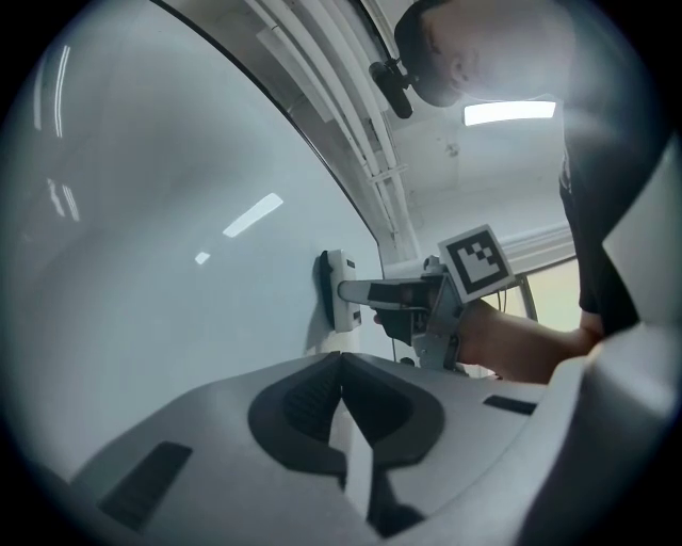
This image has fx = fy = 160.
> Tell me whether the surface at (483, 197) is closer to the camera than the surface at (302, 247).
no
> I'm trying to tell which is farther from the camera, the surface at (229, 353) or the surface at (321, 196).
the surface at (321, 196)
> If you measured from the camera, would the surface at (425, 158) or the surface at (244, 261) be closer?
the surface at (244, 261)
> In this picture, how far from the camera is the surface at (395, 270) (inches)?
around 75.9 in
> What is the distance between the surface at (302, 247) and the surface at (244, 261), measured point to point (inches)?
around 3.7 in
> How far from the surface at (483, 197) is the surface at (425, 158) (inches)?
around 48.5 in
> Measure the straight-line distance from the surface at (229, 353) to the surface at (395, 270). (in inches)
around 77.9 in
